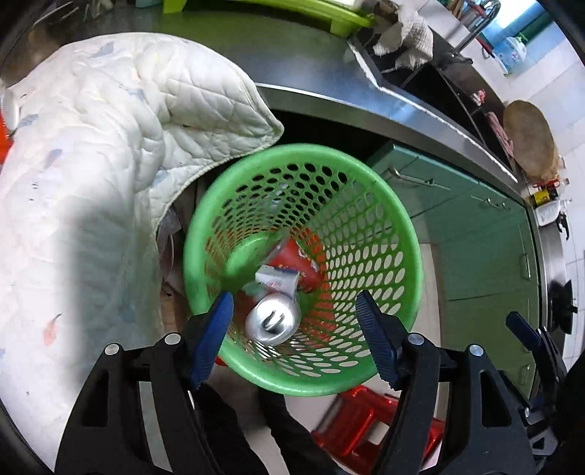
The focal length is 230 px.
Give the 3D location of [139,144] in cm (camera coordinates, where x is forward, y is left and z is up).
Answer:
(14.8, 13.3, 7.9)

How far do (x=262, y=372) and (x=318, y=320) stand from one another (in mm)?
230

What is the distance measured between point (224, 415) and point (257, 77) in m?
0.858

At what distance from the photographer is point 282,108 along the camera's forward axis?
211 mm

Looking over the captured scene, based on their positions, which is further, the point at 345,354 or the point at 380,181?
the point at 380,181

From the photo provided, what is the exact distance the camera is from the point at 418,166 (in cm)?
34.1

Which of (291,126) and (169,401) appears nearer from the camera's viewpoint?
(169,401)

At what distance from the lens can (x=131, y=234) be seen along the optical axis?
17.2 centimetres

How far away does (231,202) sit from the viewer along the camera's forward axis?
23.4 cm

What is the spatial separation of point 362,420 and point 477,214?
924 mm

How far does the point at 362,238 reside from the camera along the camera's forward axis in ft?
1.105

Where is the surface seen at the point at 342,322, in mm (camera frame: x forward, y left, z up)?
(326, -74, -133)

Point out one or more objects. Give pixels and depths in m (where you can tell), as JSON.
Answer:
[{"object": "small white carton", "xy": [276, 279], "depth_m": 0.340}, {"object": "white quilted cloth", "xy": [91, 164]}, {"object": "red cup", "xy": [296, 264], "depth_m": 0.385}, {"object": "soda can", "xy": [272, 322]}, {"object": "green perforated basket", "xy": [384, 219], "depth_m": 0.289}]

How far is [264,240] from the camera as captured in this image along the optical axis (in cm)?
44.1

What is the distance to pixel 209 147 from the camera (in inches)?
10.52

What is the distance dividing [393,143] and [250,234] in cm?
29.4

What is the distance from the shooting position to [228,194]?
8.35 inches

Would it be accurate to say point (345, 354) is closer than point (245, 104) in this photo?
No
